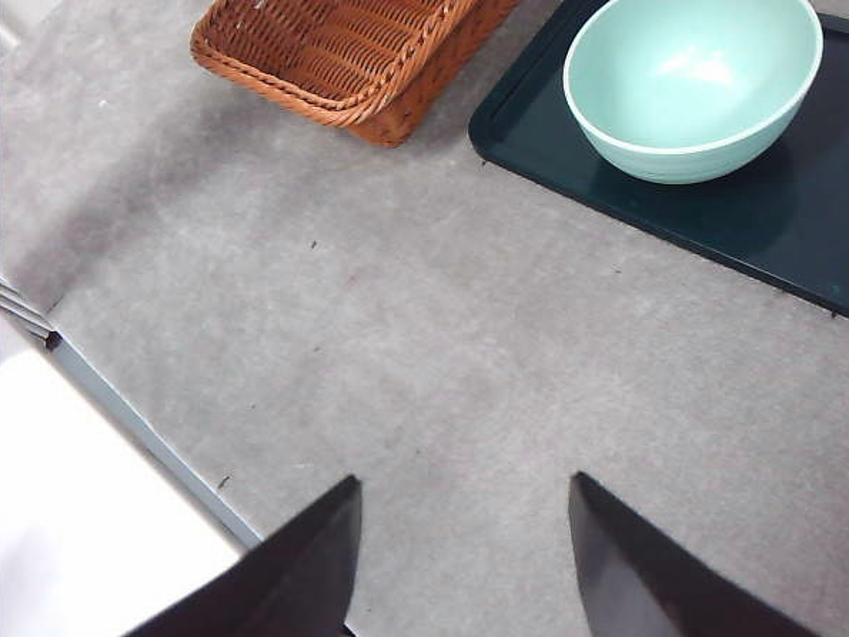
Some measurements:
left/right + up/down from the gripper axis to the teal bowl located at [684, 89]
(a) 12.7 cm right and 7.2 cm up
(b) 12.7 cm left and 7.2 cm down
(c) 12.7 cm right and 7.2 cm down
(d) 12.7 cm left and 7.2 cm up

a

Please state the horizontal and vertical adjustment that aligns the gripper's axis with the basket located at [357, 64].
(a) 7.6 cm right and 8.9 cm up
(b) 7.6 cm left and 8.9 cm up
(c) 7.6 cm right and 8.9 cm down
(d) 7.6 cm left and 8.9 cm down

b

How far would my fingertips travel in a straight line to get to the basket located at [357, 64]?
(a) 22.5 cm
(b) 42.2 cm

b

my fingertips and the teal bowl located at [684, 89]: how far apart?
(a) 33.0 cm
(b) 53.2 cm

a

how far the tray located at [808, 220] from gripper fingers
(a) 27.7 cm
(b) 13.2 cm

a

